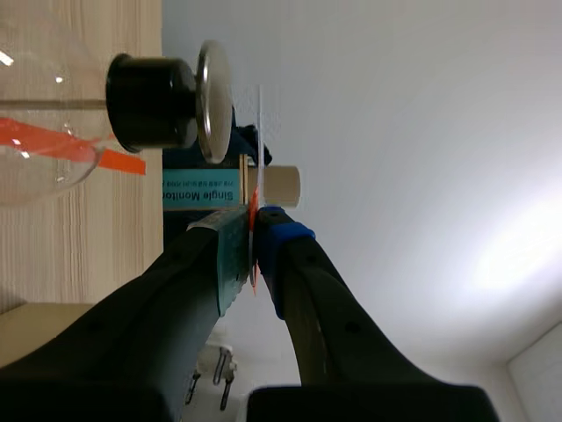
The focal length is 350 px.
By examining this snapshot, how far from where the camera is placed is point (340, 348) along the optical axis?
0.202 ft

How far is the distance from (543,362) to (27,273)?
2736 millimetres

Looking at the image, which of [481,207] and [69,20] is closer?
[69,20]

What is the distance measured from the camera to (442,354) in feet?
7.664

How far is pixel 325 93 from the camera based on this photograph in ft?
3.306

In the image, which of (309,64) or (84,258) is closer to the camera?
(84,258)

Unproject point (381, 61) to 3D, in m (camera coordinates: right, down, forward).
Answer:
(0.263, -0.406, 0.944)

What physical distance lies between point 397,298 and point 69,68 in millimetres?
1879

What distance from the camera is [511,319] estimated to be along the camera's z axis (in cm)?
194.9

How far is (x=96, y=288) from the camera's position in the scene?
32.9 cm

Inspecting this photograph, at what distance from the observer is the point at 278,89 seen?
3.285ft

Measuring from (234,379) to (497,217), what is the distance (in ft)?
6.800

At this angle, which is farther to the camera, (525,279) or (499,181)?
(525,279)

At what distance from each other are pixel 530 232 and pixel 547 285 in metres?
0.493

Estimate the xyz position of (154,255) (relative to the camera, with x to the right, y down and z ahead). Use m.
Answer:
(-0.183, 0.064, 0.475)

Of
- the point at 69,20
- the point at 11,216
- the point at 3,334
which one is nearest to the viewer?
the point at 3,334

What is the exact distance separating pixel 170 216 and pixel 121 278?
183mm

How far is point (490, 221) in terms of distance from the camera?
1.369 meters

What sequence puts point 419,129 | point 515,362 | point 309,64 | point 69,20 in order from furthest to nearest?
point 515,362
point 419,129
point 309,64
point 69,20

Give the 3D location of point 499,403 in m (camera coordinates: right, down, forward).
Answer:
(1.461, 1.331, 2.323)

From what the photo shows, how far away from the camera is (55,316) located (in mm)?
219

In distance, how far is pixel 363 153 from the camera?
3.769ft

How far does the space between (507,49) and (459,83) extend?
137 millimetres
